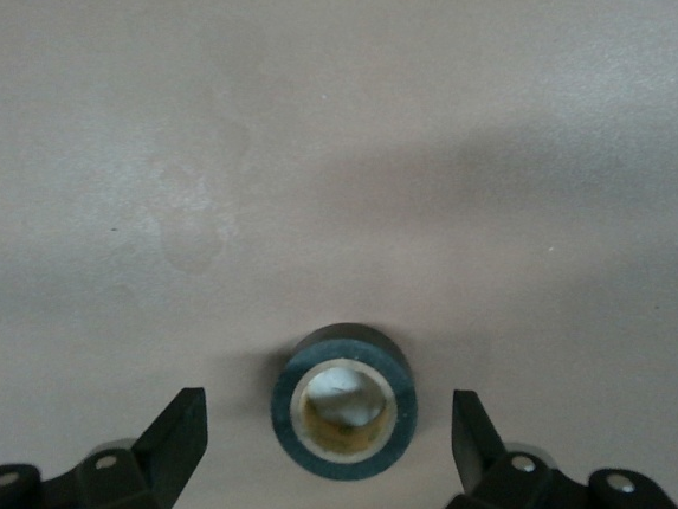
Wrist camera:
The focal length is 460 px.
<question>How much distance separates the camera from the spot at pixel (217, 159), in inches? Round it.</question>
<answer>7 in</answer>
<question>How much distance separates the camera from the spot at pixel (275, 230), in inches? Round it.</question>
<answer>7 in</answer>
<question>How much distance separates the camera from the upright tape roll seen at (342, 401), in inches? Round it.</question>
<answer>7 in</answer>
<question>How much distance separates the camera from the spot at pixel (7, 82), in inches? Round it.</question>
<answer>7 in</answer>
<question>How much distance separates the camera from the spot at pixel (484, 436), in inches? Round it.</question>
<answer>5 in</answer>
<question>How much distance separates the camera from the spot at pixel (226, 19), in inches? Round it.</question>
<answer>6 in</answer>
